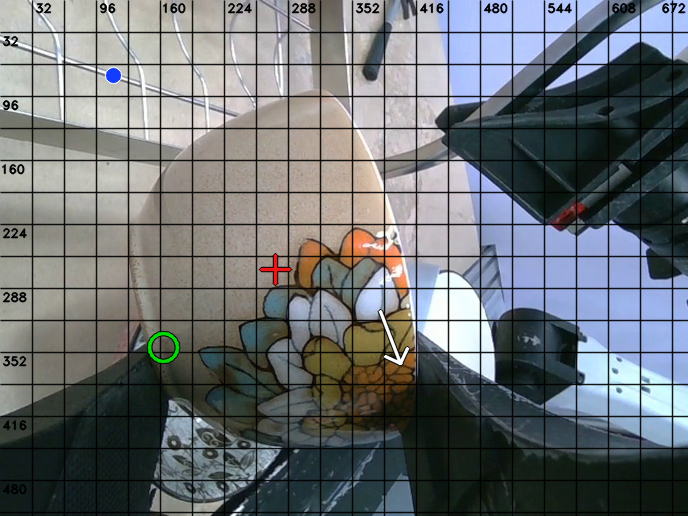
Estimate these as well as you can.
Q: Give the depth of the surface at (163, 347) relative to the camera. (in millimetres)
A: 109 mm
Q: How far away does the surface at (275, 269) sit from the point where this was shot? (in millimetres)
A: 101 mm
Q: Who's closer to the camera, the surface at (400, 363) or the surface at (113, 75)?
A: the surface at (400, 363)
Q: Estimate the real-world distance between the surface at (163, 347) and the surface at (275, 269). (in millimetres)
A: 35 mm
